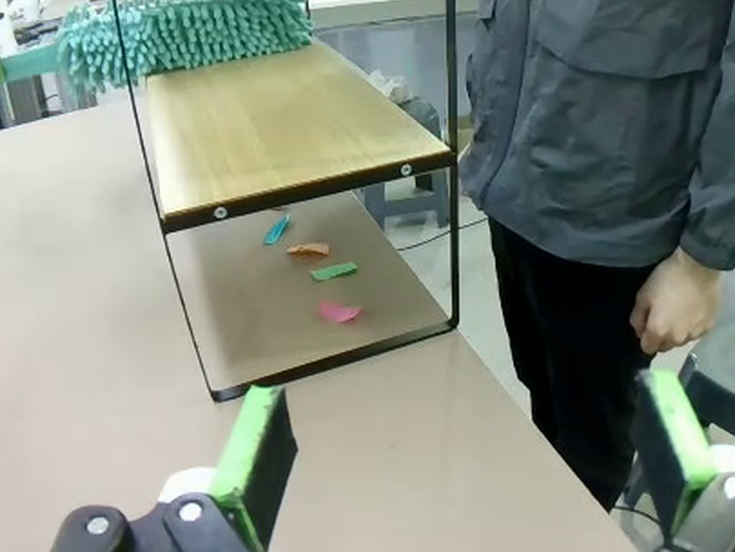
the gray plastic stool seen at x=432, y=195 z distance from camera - 96 inches
